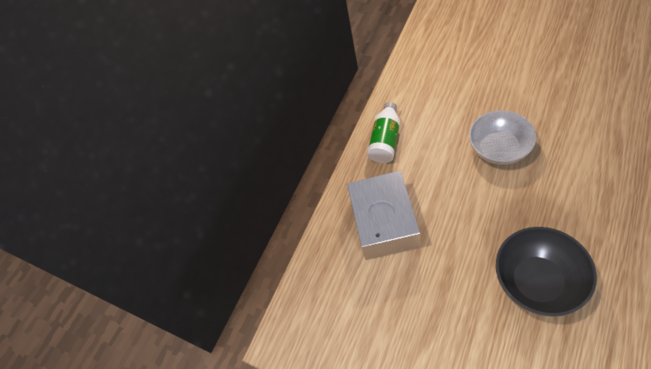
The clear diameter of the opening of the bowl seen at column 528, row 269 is 152 mm.
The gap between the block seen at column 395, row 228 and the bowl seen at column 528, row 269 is 139 mm.
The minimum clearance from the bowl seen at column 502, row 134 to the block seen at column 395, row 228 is 162 mm.
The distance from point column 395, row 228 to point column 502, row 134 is 344 mm.
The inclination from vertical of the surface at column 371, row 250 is 0°.
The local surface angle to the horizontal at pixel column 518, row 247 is 51°.
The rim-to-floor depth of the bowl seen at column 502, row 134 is 38 mm.
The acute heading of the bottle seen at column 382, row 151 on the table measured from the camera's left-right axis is 76°.
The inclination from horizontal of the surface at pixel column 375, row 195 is 0°.
